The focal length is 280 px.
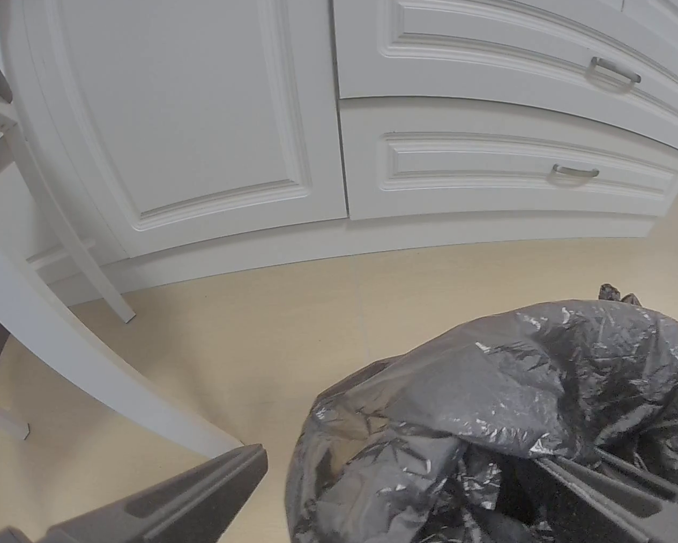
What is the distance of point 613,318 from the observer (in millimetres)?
86

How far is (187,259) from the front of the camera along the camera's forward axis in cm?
48.8

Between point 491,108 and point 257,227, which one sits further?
point 257,227

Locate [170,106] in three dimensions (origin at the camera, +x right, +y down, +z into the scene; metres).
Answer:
(-0.218, -0.213, 0.313)

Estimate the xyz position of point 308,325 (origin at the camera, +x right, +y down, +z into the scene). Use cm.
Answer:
(-4.6, 7.9, 41.1)

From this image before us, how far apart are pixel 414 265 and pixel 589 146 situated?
0.381 m

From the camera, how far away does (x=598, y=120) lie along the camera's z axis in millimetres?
300

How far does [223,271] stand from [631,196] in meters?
0.855

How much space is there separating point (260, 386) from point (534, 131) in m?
0.539

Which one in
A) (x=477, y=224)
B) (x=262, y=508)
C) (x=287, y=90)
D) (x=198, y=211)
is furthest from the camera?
(x=477, y=224)

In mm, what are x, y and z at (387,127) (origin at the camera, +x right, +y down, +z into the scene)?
(59, -193, 350)

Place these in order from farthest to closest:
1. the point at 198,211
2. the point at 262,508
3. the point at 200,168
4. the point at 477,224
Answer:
the point at 477,224
the point at 198,211
the point at 200,168
the point at 262,508

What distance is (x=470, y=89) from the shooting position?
11.93 inches

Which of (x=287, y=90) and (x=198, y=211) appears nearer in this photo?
(x=287, y=90)

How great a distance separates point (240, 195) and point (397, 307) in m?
0.289

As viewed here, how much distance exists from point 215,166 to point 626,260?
0.819 meters

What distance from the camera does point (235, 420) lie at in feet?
1.036

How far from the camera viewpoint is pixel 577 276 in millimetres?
411

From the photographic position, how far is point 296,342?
39.2 cm

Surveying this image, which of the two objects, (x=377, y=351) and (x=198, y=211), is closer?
(x=377, y=351)

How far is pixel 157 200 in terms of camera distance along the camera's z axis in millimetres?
400

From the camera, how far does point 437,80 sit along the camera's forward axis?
0.981 feet

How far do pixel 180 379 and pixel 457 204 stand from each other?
1.669 ft
